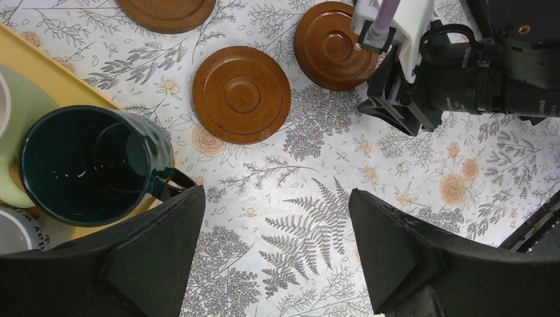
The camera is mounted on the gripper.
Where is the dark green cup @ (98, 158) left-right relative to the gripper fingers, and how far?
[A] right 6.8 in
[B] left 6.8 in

B

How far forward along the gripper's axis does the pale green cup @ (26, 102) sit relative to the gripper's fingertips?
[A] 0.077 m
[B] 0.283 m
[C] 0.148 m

A

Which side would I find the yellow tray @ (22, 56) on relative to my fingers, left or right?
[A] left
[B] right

A

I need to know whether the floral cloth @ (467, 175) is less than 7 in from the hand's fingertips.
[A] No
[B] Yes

A

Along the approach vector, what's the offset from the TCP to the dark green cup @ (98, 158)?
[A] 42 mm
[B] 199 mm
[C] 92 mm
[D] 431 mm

C

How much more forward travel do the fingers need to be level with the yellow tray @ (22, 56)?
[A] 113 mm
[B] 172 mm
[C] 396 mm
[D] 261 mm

B

